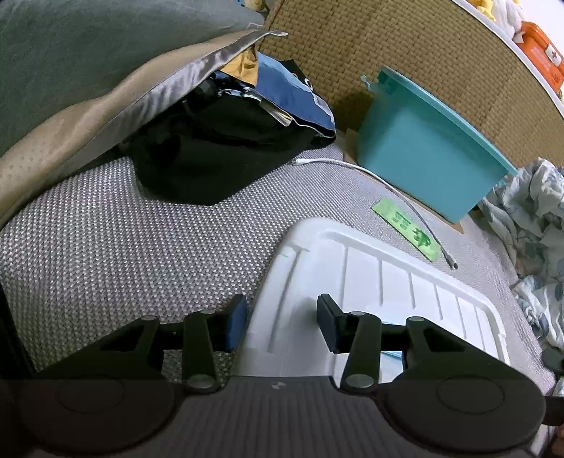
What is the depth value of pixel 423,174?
The estimated depth of pixel 423,174 from the camera is 36.5 centimeters.

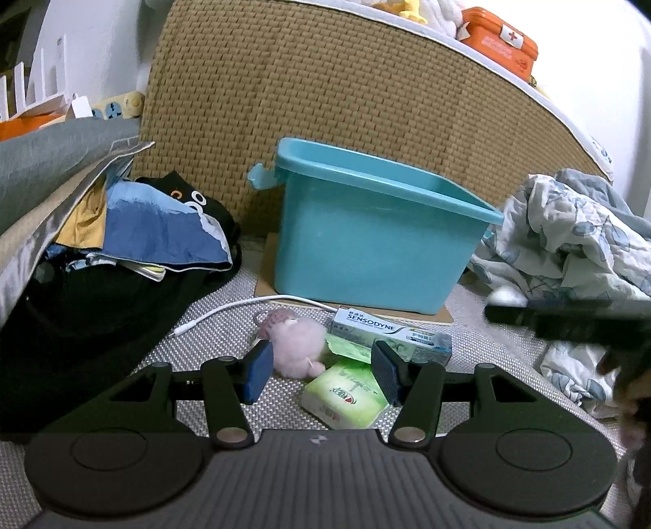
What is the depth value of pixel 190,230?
The estimated depth of pixel 190,230 from the camera is 31.8 centimeters.

